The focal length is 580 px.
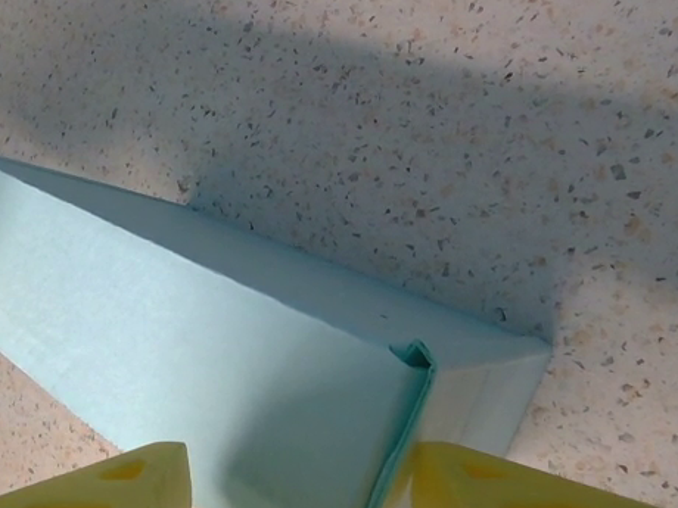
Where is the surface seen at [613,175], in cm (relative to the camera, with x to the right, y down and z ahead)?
(7.7, -2.2, 16.9)

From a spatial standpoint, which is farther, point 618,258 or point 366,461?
point 618,258

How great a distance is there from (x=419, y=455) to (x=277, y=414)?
0.023m

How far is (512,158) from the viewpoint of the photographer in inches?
7.20

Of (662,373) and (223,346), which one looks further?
(662,373)

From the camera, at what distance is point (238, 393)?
0.098 meters

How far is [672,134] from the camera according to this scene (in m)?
0.163

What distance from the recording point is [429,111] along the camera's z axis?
197 mm

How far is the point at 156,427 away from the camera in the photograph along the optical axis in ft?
0.350

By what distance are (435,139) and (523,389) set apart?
86 mm

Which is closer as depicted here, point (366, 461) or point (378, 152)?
point (366, 461)

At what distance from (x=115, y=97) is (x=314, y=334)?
231mm

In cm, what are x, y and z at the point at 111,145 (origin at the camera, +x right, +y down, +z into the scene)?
(-11.2, -5.4, 27.6)

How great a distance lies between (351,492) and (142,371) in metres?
0.048

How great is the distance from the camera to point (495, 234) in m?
0.183

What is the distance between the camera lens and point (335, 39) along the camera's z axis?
0.218 meters

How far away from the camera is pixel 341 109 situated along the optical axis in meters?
0.214
